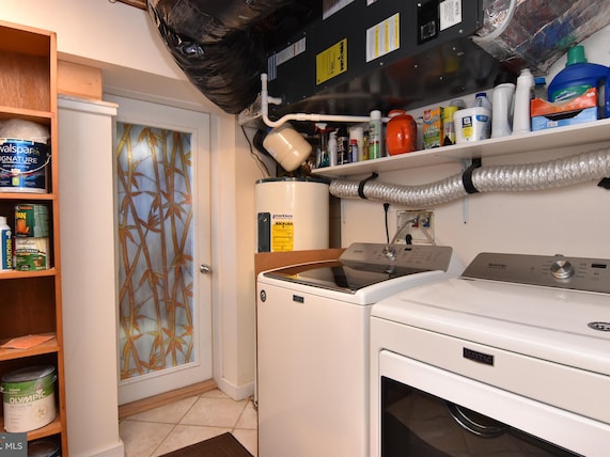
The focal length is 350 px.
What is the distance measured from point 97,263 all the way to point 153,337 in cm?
89

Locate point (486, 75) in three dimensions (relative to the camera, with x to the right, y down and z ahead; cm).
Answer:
(75, -63, 148)

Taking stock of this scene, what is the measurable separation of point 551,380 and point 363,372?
0.54 meters

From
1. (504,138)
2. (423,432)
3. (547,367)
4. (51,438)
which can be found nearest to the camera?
(547,367)

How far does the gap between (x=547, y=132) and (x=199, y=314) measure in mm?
2329

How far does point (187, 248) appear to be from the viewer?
8.38 feet

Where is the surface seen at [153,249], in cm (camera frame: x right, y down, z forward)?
(-105, 14, 241)

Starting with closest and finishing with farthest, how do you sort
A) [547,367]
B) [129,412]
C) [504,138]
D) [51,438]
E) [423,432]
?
[547,367], [423,432], [504,138], [51,438], [129,412]

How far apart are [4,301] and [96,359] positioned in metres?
0.50

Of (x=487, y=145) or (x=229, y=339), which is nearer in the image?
(x=487, y=145)

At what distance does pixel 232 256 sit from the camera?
2437mm

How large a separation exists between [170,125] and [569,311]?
239 cm

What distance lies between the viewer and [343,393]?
1.23m

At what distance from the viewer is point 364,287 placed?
1235mm

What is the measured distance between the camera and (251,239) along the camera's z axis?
247 centimetres

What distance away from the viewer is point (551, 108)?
1230 mm

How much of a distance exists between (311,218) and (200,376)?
1.53 metres

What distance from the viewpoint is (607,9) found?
121 centimetres

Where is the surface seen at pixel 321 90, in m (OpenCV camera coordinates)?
(0.08, -0.67, 1.71)

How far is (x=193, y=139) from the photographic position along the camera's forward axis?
8.34 feet

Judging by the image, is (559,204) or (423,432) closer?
(423,432)

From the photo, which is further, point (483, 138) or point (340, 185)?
point (340, 185)

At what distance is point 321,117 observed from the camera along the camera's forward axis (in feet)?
6.39
